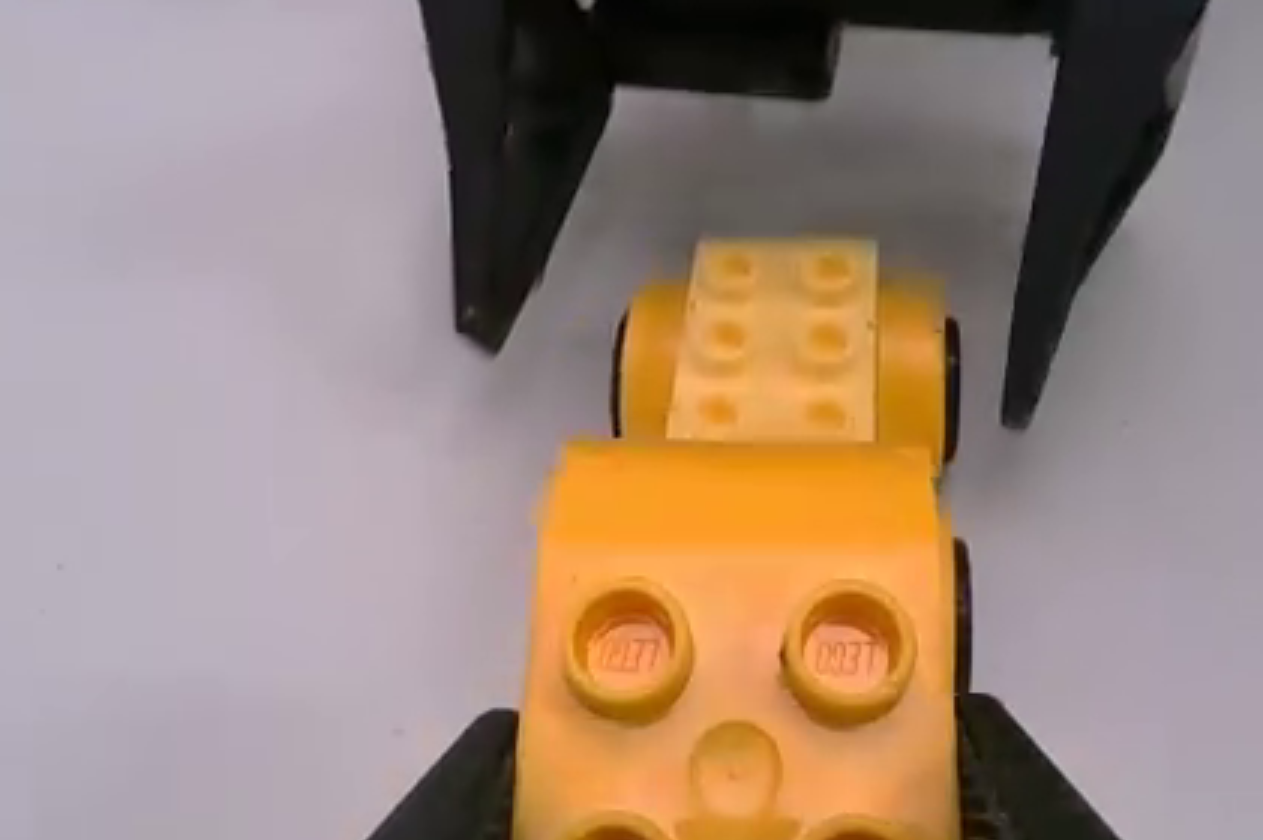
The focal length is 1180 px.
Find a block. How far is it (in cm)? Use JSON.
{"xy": [736, 814], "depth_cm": 8.3}
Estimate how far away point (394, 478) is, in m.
0.23
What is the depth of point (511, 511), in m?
0.22
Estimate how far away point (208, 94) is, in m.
0.32
